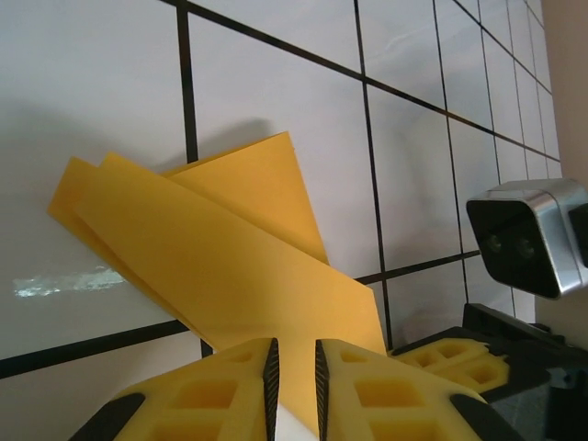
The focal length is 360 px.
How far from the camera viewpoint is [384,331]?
176 mm

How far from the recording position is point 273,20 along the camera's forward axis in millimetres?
143

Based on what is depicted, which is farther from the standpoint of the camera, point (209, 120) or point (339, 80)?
point (339, 80)

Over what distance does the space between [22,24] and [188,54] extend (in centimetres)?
4.4

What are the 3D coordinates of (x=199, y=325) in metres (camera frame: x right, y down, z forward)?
(-0.027, 0.030, 0.106)

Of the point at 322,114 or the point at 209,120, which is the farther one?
the point at 322,114

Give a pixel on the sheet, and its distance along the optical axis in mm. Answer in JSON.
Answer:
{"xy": [230, 256], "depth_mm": 107}

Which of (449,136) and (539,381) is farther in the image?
(449,136)

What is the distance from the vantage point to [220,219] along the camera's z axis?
0.105m

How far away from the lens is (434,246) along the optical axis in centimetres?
22.1

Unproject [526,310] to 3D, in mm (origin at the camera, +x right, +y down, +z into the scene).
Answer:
(223, 83, 343)

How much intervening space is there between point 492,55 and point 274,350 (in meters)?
0.378

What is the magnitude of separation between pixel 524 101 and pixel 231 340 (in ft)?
1.470

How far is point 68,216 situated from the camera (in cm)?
8.8

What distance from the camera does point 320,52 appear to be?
0.162 metres

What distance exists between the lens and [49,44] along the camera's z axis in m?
0.089

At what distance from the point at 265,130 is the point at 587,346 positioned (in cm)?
15.3

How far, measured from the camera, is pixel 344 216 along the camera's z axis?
16.2 centimetres
